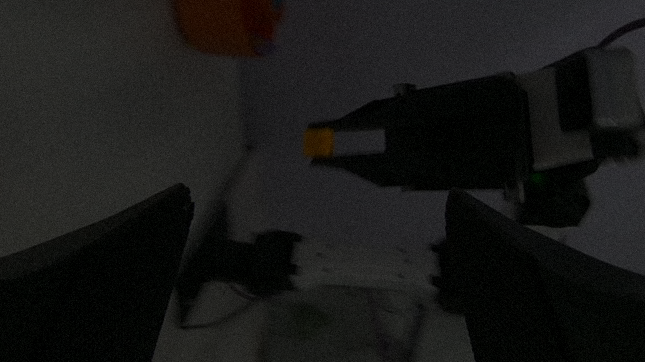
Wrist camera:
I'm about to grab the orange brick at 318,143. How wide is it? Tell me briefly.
The width of the orange brick at 318,143 is 17 mm.

